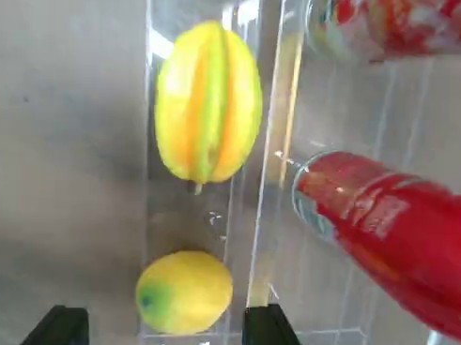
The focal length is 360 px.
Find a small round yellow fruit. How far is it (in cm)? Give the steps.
Location: (184, 292)
Edge pixels: (136, 292), (232, 292)
Apparent size = 232 − 136 = 96 px
Physical size ≈ 7.2 cm
Distance = focal length × physical size / apparent size = 360 × 7.2 / 96 = 27.0 cm
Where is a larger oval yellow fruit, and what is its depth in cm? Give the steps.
Location: (207, 100)
Edge pixels: (208, 21), (208, 182)
Apparent size = 182 − 21 = 161 px
Physical size ≈ 10.2 cm
Distance = focal length × physical size / apparent size = 360 × 10.2 / 161 = 22.8 cm
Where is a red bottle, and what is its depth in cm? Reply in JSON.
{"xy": [399, 232], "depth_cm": 13.6}
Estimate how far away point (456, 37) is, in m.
0.12
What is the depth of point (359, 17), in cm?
15.1
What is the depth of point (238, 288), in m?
0.33
